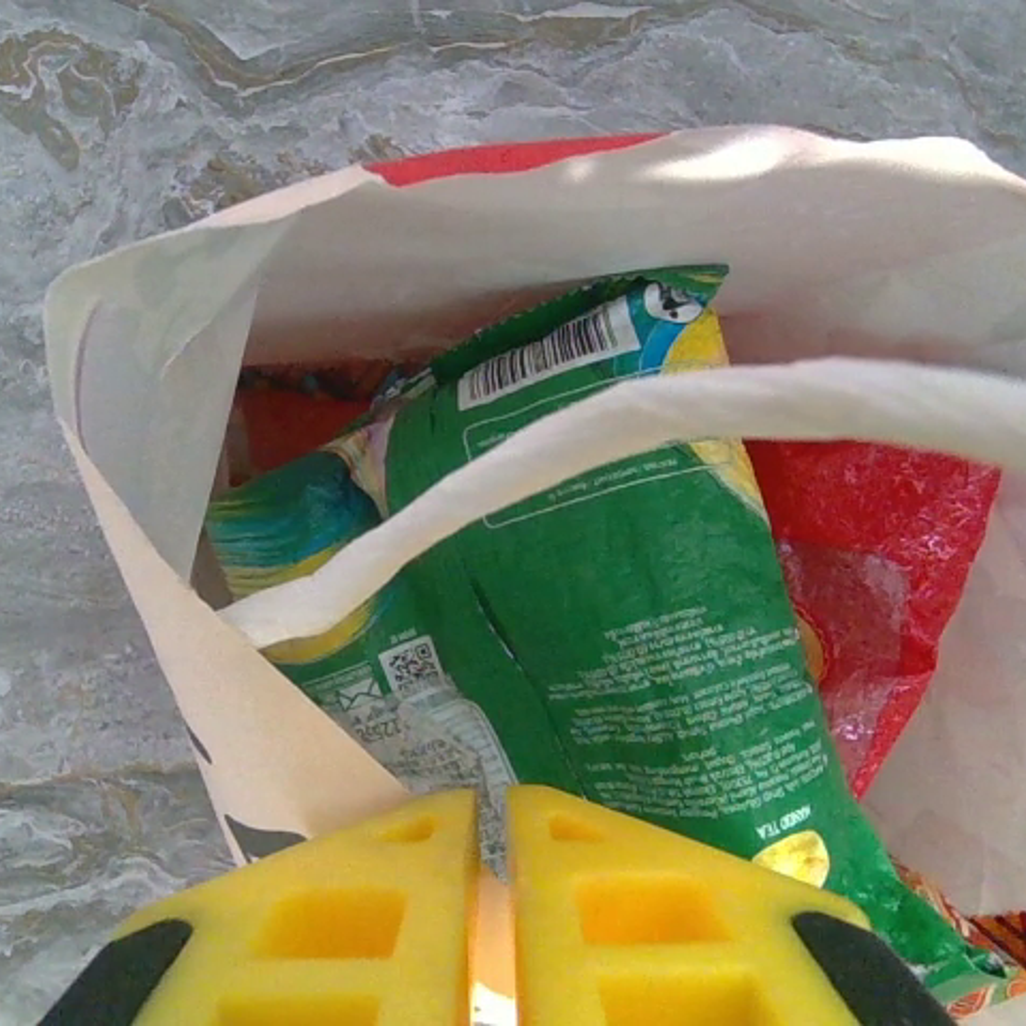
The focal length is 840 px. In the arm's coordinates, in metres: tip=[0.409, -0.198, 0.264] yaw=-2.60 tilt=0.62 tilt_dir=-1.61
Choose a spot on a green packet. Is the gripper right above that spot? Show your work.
Green packet: pixel (595, 646)
Where the gripper would land: (337, 711)
Error right in the picture ≈ 0.036 m
Error up in the picture ≈ 0.016 m
Picture right, in the arm's axes = (cos(yaw), sin(yaw)) = (cos(-2.60), sin(-2.60)) = (-0.857, -0.516)
Picture up, in the arm's axes = (-sin(yaw), cos(yaw)) = (0.516, -0.857)
Move = error right × picture right + error up × picture up = 0.036 × (-0.857, -0.516) + 0.016 × (0.516, -0.857) = (-0.023, -0.032) m
Goal = tip + move = (0.409, -0.198) + (-0.023, -0.032) = (0.386, -0.230) m
Length of the move = √((-0.023)² + (-0.032)²) = 0.039 m
Lined up (within 0.02 m)? 0.039 ≥ 0.02, so no
